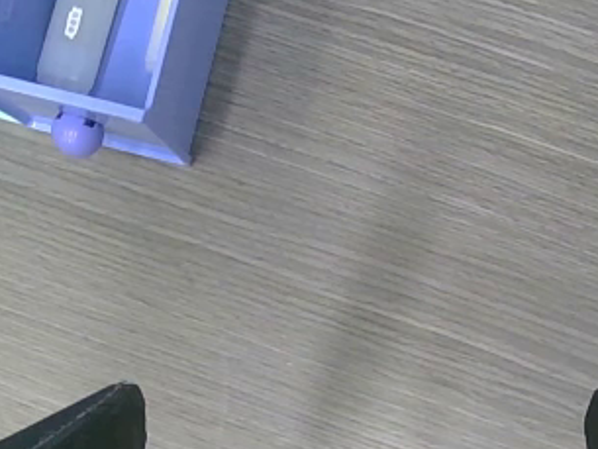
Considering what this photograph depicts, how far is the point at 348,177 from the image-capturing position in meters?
0.33

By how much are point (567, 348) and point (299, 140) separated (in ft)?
0.47

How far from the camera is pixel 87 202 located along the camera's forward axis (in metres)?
0.35

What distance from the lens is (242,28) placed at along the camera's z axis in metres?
0.35

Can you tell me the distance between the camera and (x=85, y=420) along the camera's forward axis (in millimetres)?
121

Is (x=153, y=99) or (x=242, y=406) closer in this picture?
(x=153, y=99)

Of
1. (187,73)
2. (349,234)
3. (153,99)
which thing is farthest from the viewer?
(349,234)

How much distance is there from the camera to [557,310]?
1.030 feet

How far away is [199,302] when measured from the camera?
33.4 cm

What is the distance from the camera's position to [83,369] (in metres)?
0.34

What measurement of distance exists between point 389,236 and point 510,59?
0.09 meters

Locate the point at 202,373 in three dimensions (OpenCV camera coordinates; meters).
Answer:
(-0.041, 0.064, 0.329)

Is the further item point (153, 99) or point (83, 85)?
point (83, 85)

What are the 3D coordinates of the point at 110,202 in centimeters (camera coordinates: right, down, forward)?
(-8.1, -0.8, 34.5)

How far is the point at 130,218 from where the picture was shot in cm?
34.3

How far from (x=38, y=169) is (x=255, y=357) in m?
0.13

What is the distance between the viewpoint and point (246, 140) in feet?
1.12

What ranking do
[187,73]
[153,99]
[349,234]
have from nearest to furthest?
1. [153,99]
2. [187,73]
3. [349,234]

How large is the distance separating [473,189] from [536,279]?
4.7cm

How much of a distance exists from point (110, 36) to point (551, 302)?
0.22 meters

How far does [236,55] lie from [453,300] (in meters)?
0.14

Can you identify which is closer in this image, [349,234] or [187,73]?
[187,73]

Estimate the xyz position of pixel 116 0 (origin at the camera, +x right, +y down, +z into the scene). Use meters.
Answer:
(-0.075, -0.093, 0.342)
